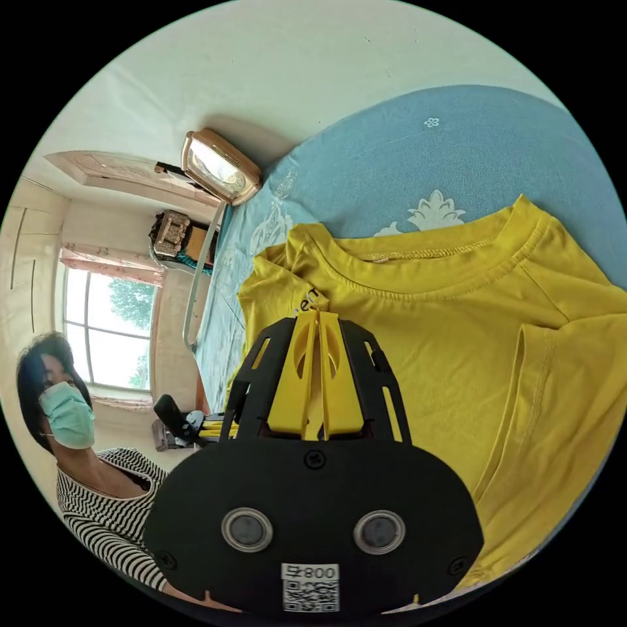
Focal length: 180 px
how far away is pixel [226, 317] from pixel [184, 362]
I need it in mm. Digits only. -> 3672
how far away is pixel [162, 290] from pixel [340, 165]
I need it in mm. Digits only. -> 3705
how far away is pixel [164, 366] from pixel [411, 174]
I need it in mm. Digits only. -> 4426
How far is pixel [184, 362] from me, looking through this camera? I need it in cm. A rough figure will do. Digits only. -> 323
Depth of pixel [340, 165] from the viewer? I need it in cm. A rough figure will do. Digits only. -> 29
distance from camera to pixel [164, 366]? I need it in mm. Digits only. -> 2946
